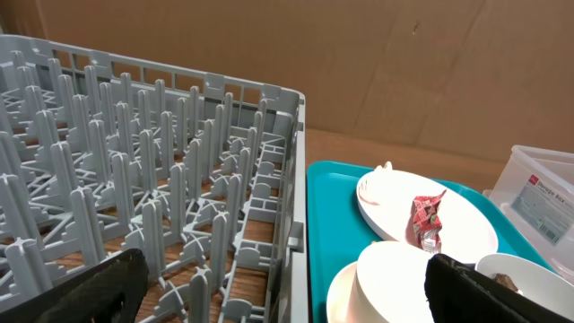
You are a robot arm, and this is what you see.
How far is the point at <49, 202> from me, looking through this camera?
About 28.8 centimeters from the camera.
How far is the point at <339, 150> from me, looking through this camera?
About 55.7 centimeters from the camera.
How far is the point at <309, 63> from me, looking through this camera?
About 55.3 centimeters from the camera.
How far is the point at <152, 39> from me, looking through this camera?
About 53.8 centimeters from the camera.
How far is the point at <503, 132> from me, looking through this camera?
About 62.5 centimeters from the camera.
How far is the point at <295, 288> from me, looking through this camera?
About 16.3 centimeters from the camera.
